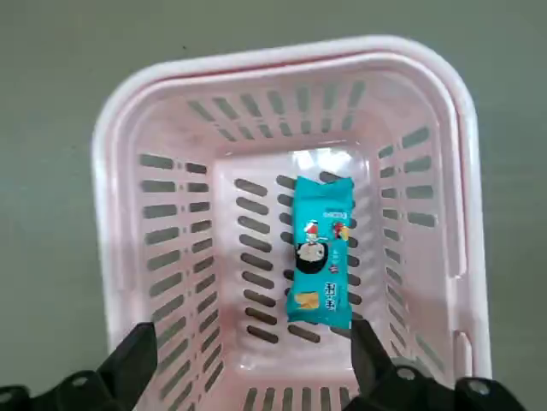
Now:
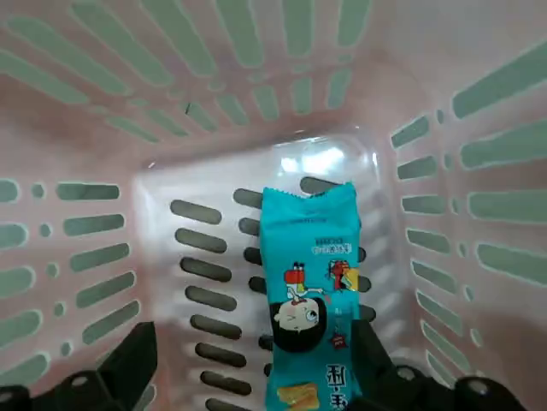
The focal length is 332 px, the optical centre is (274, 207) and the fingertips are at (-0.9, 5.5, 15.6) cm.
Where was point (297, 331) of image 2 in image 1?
[310, 261]
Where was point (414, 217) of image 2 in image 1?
[385, 201]
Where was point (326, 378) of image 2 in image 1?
[324, 290]
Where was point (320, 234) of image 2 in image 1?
[329, 205]
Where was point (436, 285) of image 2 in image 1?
[392, 239]
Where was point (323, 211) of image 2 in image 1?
[332, 192]
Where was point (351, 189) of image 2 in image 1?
[350, 181]
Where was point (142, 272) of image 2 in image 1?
[215, 221]
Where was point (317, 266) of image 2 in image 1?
[325, 224]
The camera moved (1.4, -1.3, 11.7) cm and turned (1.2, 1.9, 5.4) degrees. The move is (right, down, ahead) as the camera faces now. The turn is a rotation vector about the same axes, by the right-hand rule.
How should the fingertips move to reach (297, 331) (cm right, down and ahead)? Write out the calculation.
Match in image 1: (310, 261)
Lens distortion: small
With the camera's turn undone = (310, 261) rotated by (-1.2, -1.9, -5.4) degrees = (304, 265)
Shift in y = 265 - 331 = -66 px
Pixels from centre = 265 - 207 = 58 px
Depth = (focal length * move down - pixels from centre * move ahead) / shift = (332 * (-1.3) - 58 * 11.7) / (-66) = (-431.6 - 678.6) / (-66) = -1110.2 / (-66) = 16.8 cm
Right of the camera = (x - centre x) * depth / focal length = (297 - 274) * 16.8 / 332 = 1.2 cm
Down from the camera = (y - centre y) * depth / focal length = (331 - 207) * 16.8 / 332 = 6.3 cm
From the fingertips = (right, down, depth) - fingertips = (1.2, 6.3, 16.8) - (-0.9, 5.5, 15.6) = (2.1, 0.8, 1.2) cm
If I closed now, would that point be between the fingertips? maybe
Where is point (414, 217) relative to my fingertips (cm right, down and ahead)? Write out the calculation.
Match in image 1: (385, 201)
Lens distortion: small
With the camera's turn undone = (385, 201) rotated by (-1.2, -1.9, -5.4) degrees = (372, 198)
Shift in x = 372 - 414 = -42 px
Pixels from centre = 372 - 274 = 98 px
Depth = (focal length * move right - pixels from centre * move ahead) / shift = (332 * 1.4 - 98 * 11.7) / (-42) = (464.8 - 1146.6) / (-42) = -681.8 / (-42) = 16.2 cm
Right of the camera = (x - centre x) * depth / focal length = (414 - 274) * 16.2 / 332 = 6.8 cm
Down from the camera = (y - centre y) * depth / focal length = (217 - 207) * 16.2 / 332 = 0.5 cm
From the fingertips = (right, down, depth) - fingertips = (6.8, 0.5, 16.2) - (-0.9, 5.5, 15.6) = (7.7, -5.0, 0.6) cm
If I closed now, would that point be between the fingertips? no
